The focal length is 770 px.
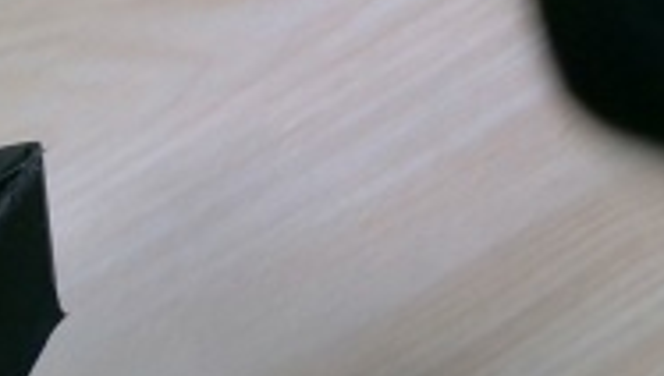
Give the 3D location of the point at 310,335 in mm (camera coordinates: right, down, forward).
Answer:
(-4, 29, 153)

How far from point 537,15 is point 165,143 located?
0.09 metres

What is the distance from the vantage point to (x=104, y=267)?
6.18 inches

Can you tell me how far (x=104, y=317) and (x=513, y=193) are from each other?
0.09 metres

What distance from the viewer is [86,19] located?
0.594ft

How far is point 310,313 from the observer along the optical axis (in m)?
0.15

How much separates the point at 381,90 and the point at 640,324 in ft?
0.24

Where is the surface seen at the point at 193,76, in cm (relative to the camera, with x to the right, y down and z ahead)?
(-3.2, -2.6, 17.6)

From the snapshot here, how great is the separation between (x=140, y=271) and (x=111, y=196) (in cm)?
1.8

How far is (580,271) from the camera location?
0.526 feet

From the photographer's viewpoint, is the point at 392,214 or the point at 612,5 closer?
the point at 392,214

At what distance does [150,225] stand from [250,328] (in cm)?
3.0

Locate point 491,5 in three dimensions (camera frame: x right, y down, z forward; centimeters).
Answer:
(3.9, -4.5, 18.7)

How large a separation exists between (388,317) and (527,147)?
50mm

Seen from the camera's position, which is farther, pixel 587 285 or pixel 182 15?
pixel 182 15

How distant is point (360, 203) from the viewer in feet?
0.54

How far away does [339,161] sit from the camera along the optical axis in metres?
0.17

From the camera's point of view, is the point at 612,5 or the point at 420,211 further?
the point at 612,5

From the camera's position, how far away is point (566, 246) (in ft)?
0.53

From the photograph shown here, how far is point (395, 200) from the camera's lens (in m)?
0.17

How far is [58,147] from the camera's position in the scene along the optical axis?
0.17 metres
